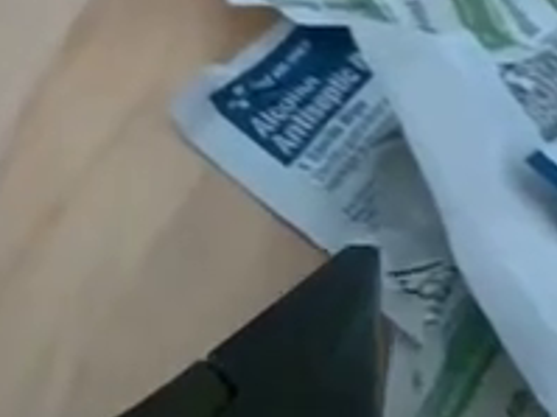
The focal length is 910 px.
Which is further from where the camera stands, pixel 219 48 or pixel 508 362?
pixel 219 48

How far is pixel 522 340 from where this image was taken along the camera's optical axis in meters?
0.12

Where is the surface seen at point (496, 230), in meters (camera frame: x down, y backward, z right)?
(0.003, -0.132, 0.033)

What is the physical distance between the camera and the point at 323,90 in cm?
16.0

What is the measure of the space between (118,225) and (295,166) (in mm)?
29

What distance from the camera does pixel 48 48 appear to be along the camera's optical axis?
16.1 cm

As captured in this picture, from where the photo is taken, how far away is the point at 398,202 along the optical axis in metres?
0.15

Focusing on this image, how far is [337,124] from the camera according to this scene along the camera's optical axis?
0.16 m

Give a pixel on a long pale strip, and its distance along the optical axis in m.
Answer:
[499, 183], 0.138 m

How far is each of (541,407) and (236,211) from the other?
57 millimetres

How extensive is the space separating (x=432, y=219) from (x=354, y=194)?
0.01m

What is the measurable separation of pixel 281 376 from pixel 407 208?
0.265ft

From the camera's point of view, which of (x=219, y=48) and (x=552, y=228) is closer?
(x=552, y=228)

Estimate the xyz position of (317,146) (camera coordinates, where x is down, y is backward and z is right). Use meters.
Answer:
(-0.011, -0.155, 0.007)

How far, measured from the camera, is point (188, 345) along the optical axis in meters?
0.14

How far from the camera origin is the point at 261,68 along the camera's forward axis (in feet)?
0.53

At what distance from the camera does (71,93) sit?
6.18 inches
